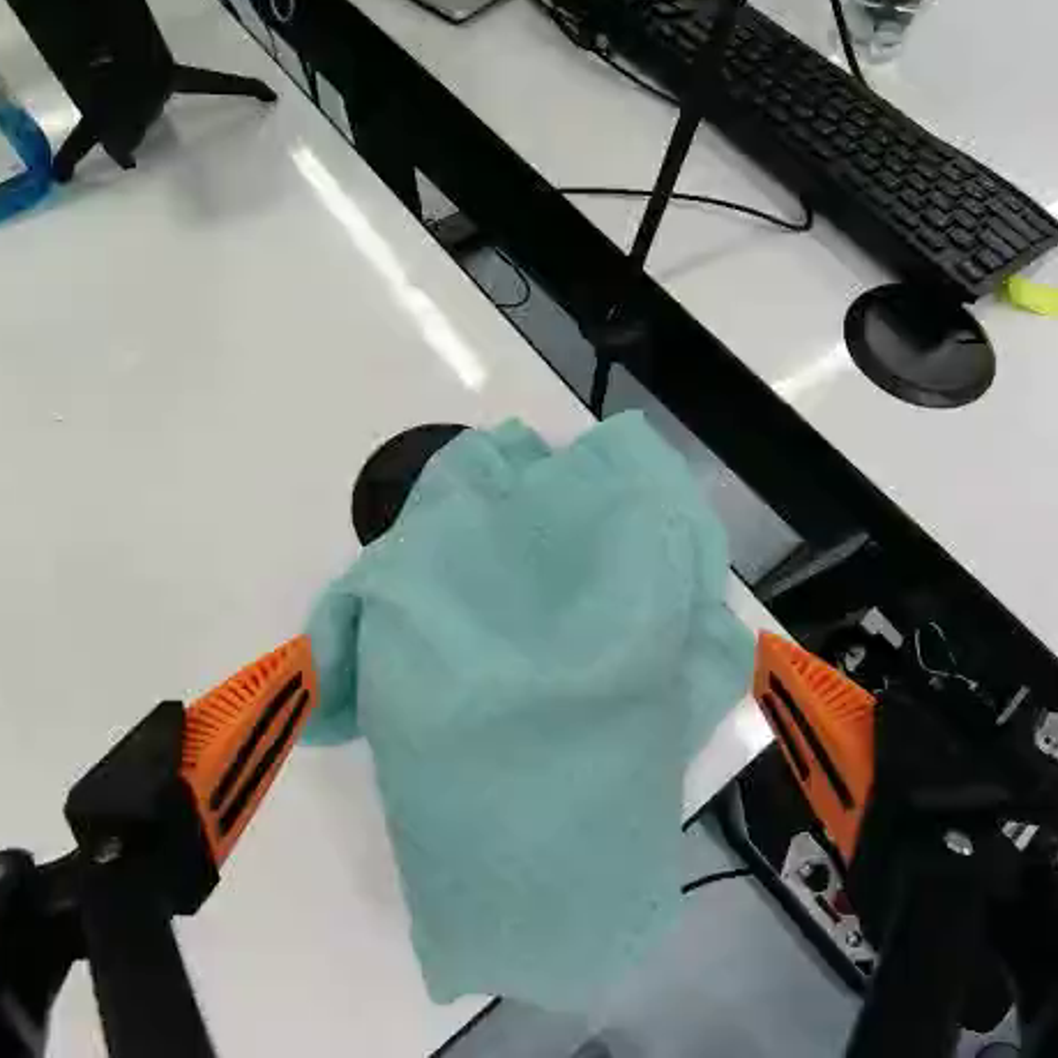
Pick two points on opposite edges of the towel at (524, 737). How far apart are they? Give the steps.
Real span: about 22.4 cm
Edges: (514, 999), (537, 434)
Apparent span = sqrt((537 - 514)^2 + (999 - 434)^2) = 565 px
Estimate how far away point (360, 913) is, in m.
0.21
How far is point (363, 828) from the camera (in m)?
0.23
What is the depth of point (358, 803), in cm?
22.9
